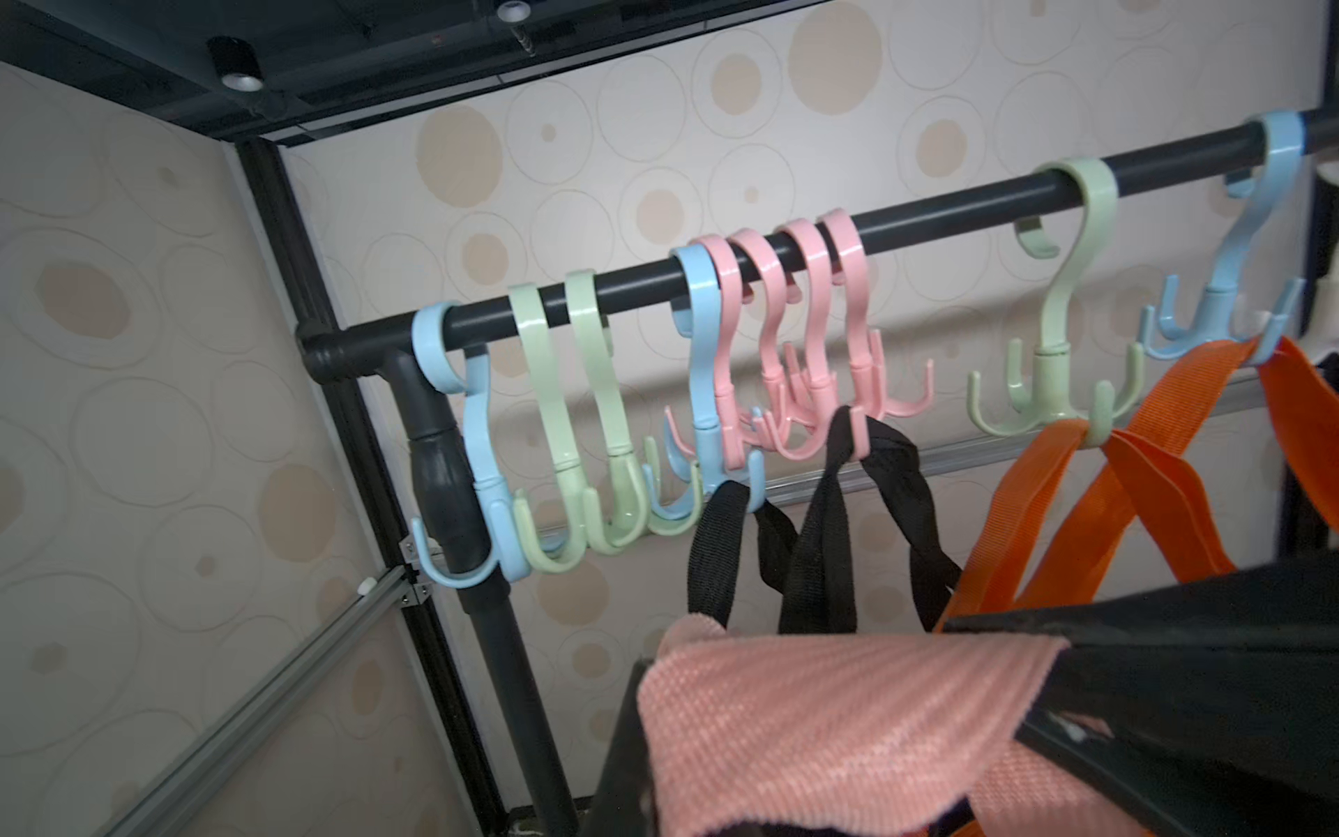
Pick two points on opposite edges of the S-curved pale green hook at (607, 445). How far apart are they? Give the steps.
Real span ≈ 12.2 cm
Opposite edges: (584, 270), (622, 549)
Span in the image = √((622 − 584)² + (549 − 270)²) = 282 px
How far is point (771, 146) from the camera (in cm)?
54.5
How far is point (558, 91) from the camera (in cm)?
53.4
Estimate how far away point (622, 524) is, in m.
0.229
